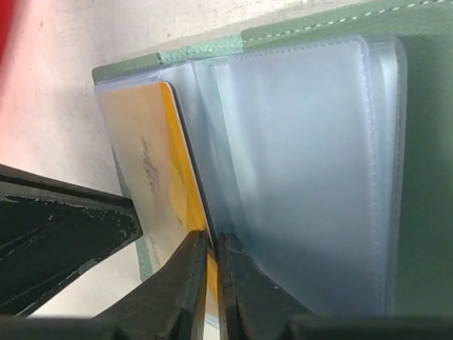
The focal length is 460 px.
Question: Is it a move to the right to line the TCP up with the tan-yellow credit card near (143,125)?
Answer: no

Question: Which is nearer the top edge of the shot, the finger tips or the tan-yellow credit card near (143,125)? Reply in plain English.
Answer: The tan-yellow credit card near (143,125) is closer to the top edge than the finger tips.

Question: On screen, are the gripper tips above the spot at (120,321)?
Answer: Yes.

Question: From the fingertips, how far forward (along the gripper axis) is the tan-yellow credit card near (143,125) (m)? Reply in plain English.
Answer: In the pointing direction, the distance still to close between the jaws and the tan-yellow credit card near (143,125) is 0.036 meters.

